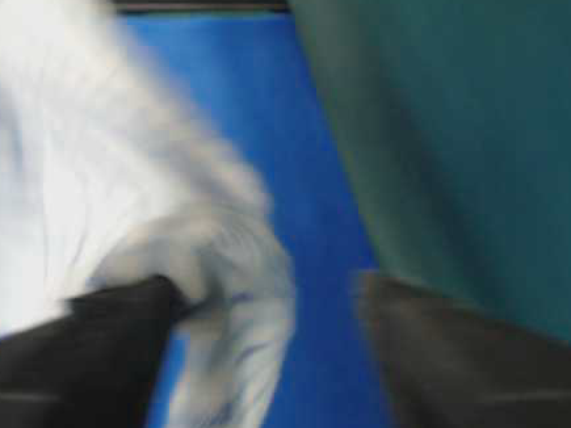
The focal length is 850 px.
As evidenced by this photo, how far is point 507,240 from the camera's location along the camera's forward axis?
1.566 ft

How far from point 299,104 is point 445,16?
211mm

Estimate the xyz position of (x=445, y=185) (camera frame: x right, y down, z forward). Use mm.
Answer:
(100, -18, 535)

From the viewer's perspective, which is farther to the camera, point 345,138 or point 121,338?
point 345,138

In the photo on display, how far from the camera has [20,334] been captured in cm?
10.6

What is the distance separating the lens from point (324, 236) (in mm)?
629

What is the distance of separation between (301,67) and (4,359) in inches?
25.75

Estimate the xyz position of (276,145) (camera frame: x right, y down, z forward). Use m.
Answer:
(-0.007, -0.054, 0.674)

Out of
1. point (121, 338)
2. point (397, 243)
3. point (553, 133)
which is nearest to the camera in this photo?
point (121, 338)

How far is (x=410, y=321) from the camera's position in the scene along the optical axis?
115 mm

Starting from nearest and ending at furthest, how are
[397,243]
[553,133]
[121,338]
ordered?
[121,338] < [553,133] < [397,243]

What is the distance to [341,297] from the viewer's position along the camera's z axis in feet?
1.970

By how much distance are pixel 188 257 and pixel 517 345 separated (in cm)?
6.1

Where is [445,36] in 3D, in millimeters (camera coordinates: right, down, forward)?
(96, -106, 517)

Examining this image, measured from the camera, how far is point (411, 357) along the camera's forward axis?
0.114 metres

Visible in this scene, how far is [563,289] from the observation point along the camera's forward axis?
0.432m

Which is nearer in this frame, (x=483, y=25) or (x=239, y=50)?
(x=483, y=25)

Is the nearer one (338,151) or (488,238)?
(488,238)

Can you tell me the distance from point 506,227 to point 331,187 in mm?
206

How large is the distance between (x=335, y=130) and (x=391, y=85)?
104mm

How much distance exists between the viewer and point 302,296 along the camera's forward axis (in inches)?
23.35

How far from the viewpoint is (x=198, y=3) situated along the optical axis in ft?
2.484

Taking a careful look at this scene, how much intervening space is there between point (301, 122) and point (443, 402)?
0.602 metres
